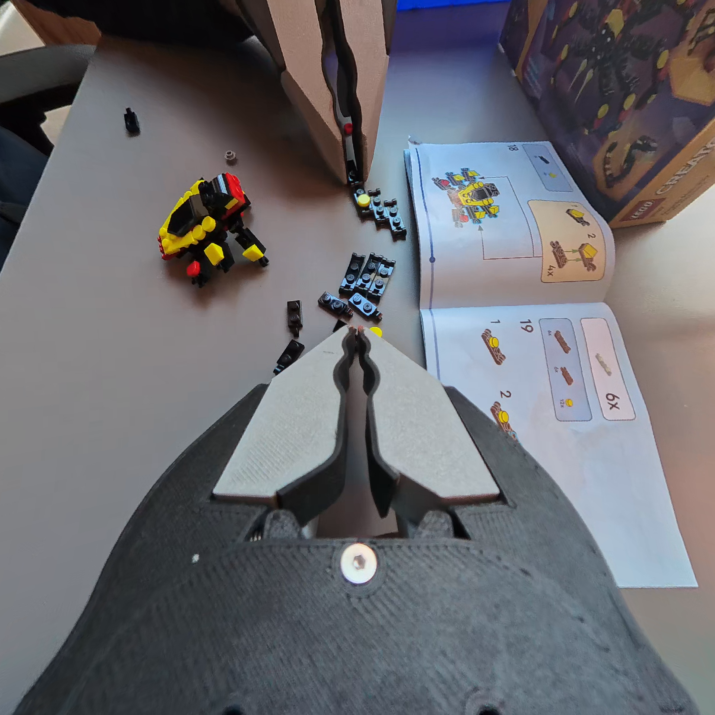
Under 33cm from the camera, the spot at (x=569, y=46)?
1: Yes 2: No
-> 1
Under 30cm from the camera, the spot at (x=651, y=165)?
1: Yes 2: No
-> 1
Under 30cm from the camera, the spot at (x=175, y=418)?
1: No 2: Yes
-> 2
